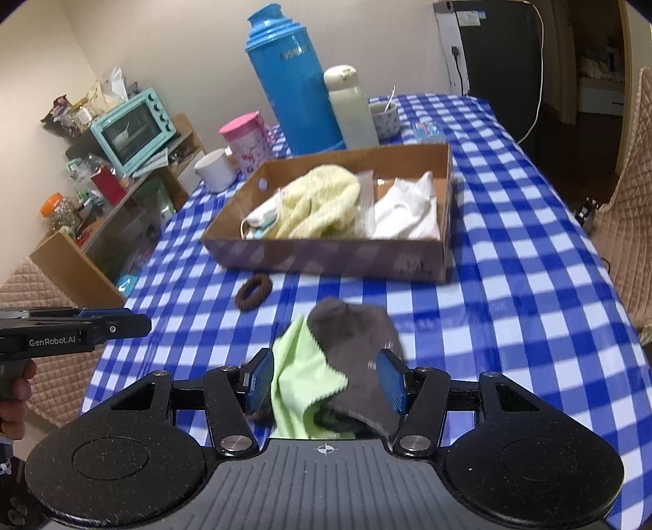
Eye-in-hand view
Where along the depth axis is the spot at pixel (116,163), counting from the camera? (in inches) ~36.9 in
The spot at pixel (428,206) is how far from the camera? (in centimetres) ~36.0 cm
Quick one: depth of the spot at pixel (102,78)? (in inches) ~37.9 in
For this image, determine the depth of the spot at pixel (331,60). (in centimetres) ~101.3 cm
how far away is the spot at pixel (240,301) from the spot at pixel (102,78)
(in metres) ~1.584 m
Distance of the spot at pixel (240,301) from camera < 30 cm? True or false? false
